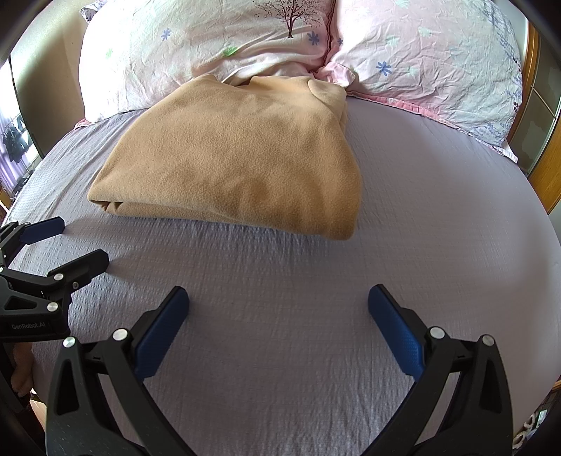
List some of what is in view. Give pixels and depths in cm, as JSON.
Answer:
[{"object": "sheet", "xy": [438, 218], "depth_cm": 15.0}]

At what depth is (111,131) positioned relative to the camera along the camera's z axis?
260 mm

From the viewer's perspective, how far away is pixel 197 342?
9.8 cm

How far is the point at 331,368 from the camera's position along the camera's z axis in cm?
9.1

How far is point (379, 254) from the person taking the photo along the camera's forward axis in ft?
0.43

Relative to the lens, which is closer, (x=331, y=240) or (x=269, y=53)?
(x=331, y=240)

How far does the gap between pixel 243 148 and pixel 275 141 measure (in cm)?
2.0

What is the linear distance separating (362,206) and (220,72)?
29.1 centimetres

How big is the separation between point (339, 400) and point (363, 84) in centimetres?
39.3

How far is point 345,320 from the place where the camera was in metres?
0.11

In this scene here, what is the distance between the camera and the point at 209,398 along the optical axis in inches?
3.17

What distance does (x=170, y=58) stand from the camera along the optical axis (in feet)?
0.73

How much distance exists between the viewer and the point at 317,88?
18.5 centimetres

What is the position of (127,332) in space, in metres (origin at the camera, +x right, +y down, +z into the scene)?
(-0.058, 0.040, 0.060)

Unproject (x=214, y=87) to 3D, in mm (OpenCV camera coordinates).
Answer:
(-68, -147, 181)

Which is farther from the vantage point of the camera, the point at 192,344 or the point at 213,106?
the point at 213,106

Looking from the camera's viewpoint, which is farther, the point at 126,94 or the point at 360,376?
the point at 126,94

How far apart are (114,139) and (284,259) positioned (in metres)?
0.32
